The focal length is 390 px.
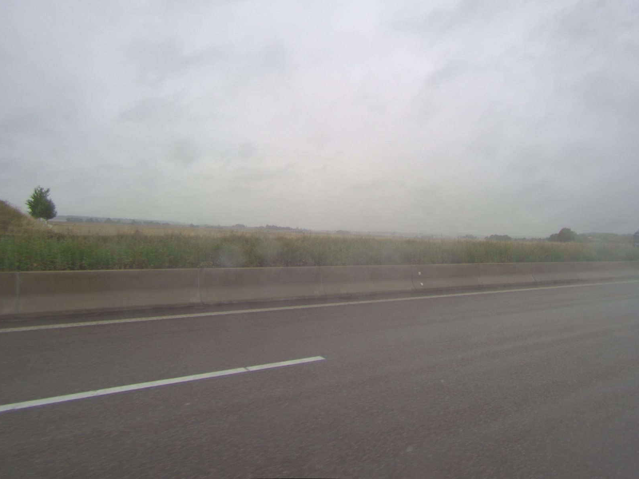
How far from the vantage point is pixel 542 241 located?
19157 millimetres

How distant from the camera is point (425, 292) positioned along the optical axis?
11.6 metres

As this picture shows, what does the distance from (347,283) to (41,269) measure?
754 cm

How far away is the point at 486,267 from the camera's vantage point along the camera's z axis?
15.4m

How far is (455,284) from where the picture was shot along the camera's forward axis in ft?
46.2

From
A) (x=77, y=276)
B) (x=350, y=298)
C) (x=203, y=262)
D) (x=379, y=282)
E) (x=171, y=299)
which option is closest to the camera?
(x=77, y=276)

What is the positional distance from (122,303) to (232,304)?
2.46m

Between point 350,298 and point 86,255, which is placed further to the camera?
point 350,298

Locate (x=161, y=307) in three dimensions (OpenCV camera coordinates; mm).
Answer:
(-3510, 1449, 8525)

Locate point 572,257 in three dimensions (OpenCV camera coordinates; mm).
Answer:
(12056, 823, 19475)

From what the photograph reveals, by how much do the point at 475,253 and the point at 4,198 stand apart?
42229mm

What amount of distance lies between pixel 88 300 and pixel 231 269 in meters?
3.18

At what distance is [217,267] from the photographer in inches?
373

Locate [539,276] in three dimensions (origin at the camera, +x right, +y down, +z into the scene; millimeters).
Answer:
(9077, 1489, 16773)

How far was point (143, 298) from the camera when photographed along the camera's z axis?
27.5 ft

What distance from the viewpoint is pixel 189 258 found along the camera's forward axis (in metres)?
9.47

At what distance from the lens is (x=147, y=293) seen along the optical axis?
8460mm

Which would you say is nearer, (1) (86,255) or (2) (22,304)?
(2) (22,304)

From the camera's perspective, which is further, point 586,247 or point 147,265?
point 586,247

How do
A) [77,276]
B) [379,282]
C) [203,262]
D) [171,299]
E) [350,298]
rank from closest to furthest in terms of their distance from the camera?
[77,276] → [171,299] → [203,262] → [350,298] → [379,282]

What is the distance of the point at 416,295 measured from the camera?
1064cm

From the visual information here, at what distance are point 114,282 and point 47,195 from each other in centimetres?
4634

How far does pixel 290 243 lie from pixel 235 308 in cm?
352
